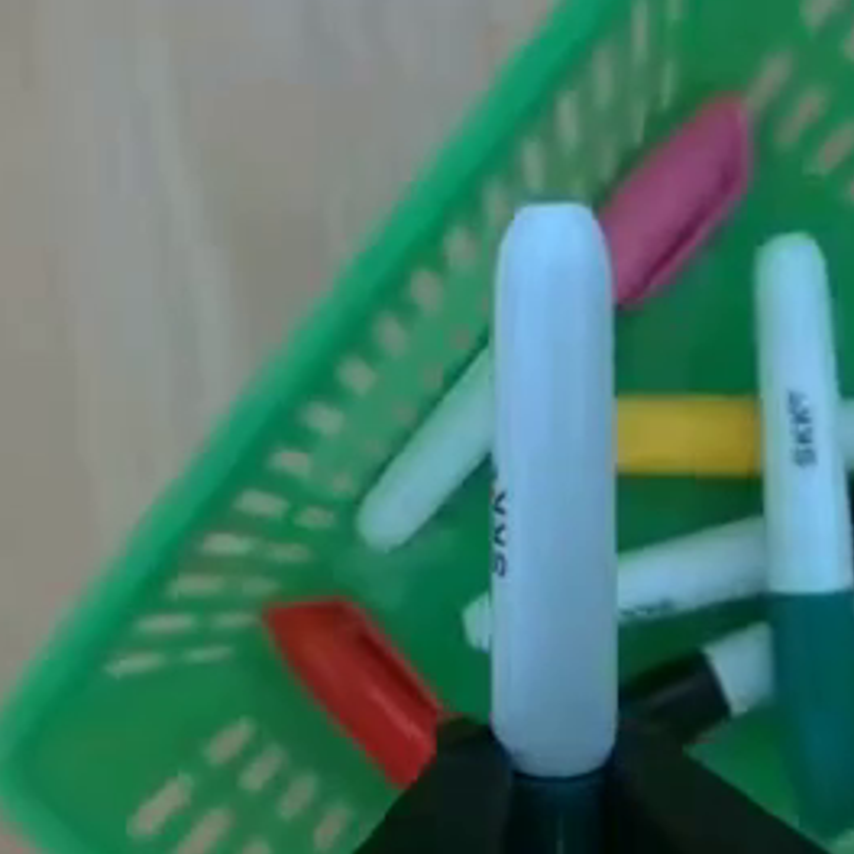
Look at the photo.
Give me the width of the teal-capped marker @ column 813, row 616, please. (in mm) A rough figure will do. 11 millimetres.
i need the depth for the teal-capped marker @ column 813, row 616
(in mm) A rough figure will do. 146 millimetres.
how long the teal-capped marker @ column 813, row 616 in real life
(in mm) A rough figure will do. 84 millimetres.
